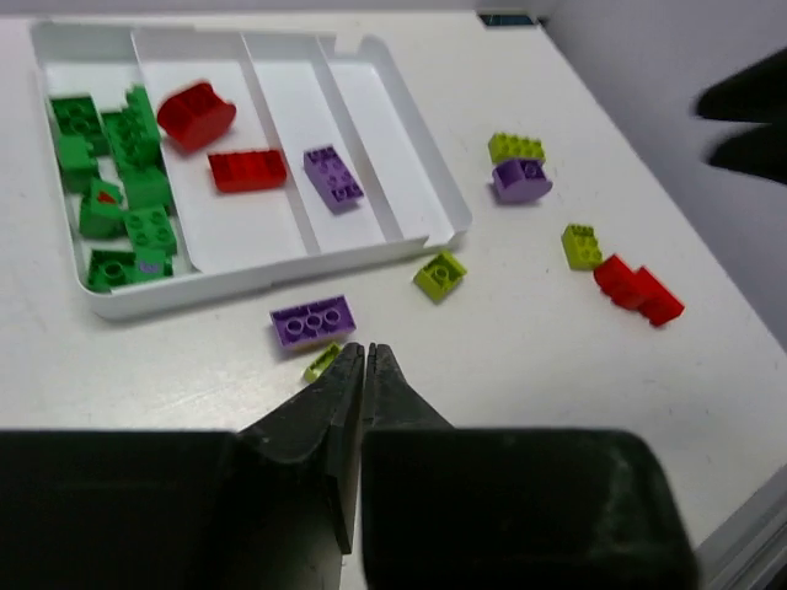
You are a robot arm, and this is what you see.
physical length of the purple plastic brick at (324, 320) (inches): 2.4
physical length of the small yellow-green square plastic brick at (581, 245) (inches): 2.1
the small yellow-green square plastic brick at (581, 245) depth (from camera) (inches): 20.8
the small yellow-green square plastic brick at (581, 245) real width (inches): 1.4
the tray at (304, 95) compared to the purple plastic brick at (324, 320), nearer: purple plastic brick
